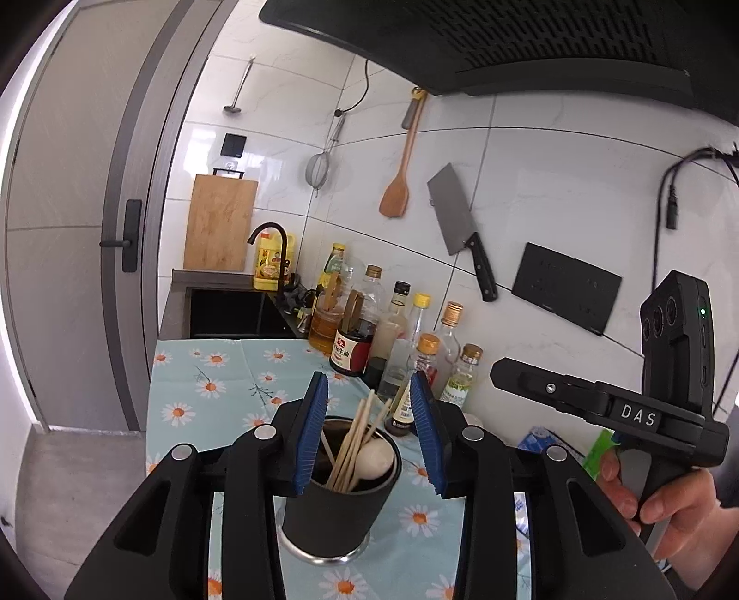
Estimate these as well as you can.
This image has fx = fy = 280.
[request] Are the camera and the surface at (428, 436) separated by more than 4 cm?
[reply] yes
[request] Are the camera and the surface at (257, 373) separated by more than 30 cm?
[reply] yes
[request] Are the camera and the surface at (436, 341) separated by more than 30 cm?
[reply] yes
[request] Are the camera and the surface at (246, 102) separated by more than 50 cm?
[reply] yes
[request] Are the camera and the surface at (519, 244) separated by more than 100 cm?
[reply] no
